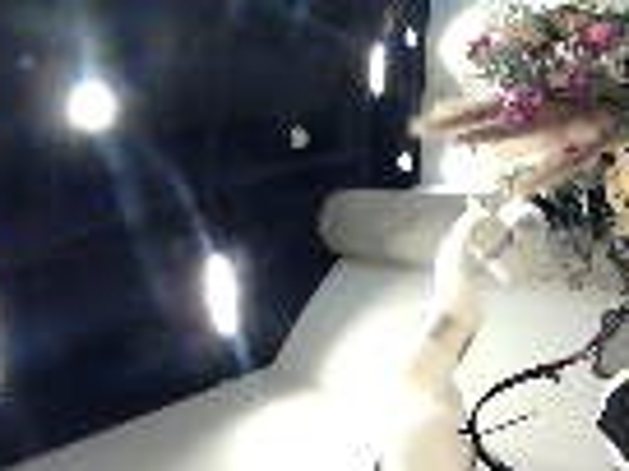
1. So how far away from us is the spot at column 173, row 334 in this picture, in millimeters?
2911 mm
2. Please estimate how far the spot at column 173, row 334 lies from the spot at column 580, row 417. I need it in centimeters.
304.2 cm
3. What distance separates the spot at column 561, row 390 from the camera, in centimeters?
156.2 cm
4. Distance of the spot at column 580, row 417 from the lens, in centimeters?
137.8 cm
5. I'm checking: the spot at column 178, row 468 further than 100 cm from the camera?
yes
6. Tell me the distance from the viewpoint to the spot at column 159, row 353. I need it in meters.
2.828 m
